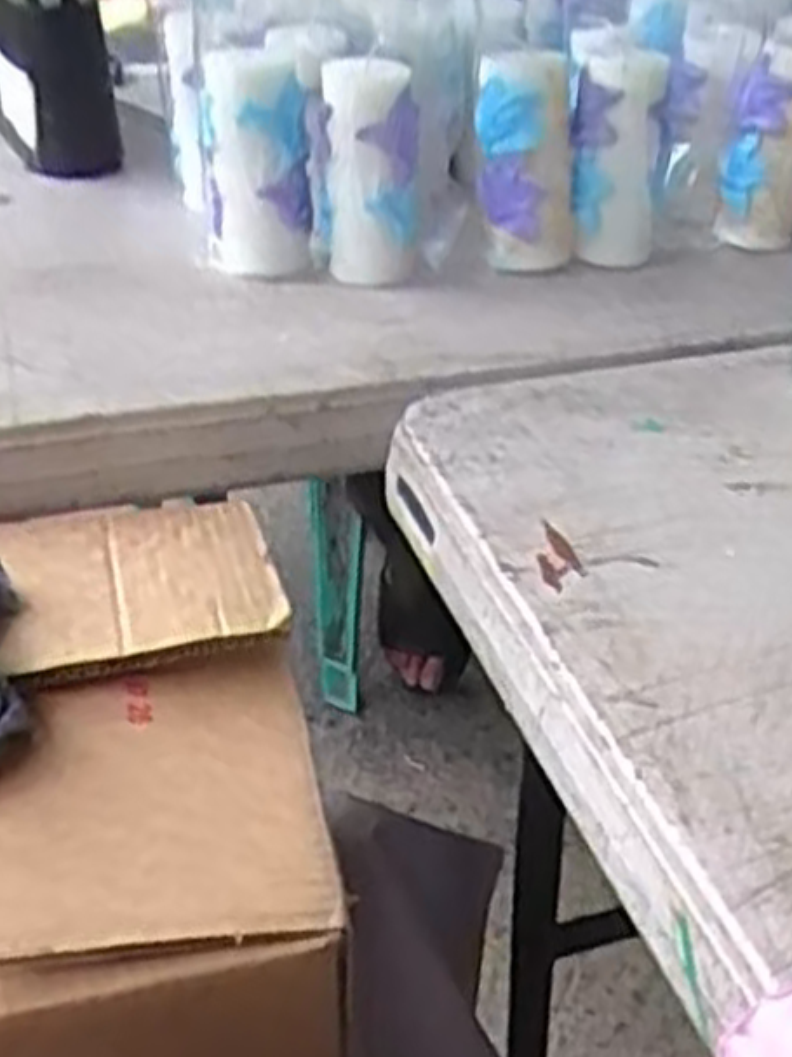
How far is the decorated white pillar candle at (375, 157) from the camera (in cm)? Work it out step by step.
Edge pixels: (368, 55), (378, 287)
Physical size ≈ 13.2 cm
Size in pixels = √((378 - 368)² + (287 - 55)²) = 232 px
Focal length ≈ 1360 px
Depth = focal length × physical size / size in pixels = 1360 × 13.2 / 232 = 77.4 cm
